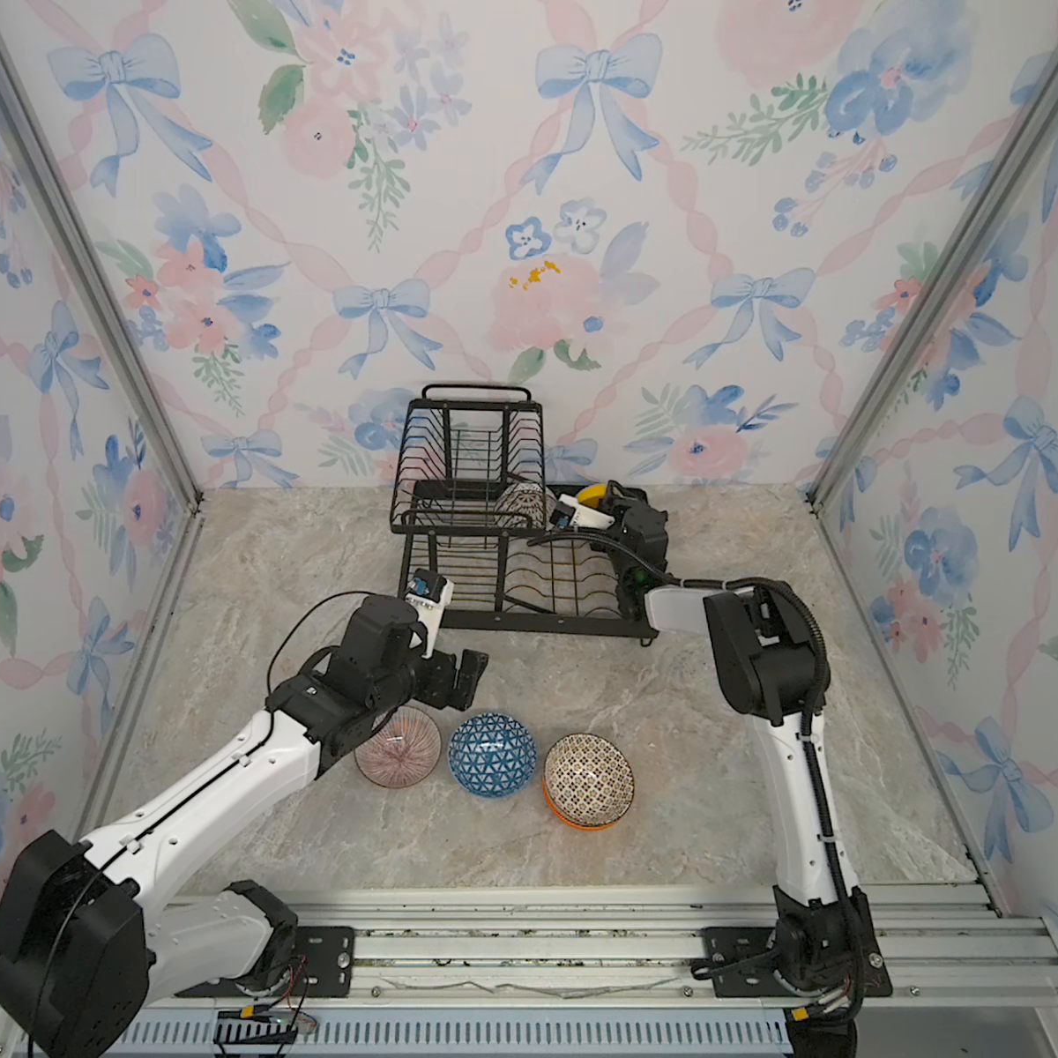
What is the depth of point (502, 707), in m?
0.966
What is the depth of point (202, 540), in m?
1.173
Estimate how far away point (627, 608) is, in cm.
91.0
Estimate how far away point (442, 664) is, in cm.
71.8
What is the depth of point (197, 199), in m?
0.863
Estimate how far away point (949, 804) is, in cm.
92.4
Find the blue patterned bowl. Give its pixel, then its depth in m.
(493, 756), 0.905 m
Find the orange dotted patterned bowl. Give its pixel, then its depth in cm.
(588, 780), 86.7 cm
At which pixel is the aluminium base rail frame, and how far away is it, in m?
(495, 949), 0.765 m
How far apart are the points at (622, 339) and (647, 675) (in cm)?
52.1
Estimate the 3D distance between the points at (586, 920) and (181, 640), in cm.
71.4
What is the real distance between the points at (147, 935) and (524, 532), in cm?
58.6
